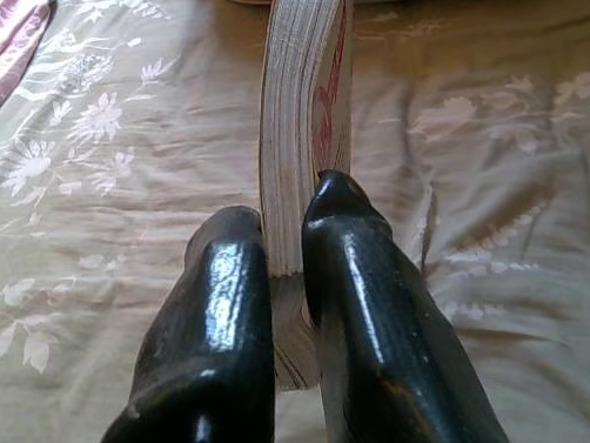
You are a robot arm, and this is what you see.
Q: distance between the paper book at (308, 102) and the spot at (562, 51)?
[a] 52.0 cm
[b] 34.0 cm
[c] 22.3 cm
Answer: a
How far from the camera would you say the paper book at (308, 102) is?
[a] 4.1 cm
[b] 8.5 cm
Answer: b
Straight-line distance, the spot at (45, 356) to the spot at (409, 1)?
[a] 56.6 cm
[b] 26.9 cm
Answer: a
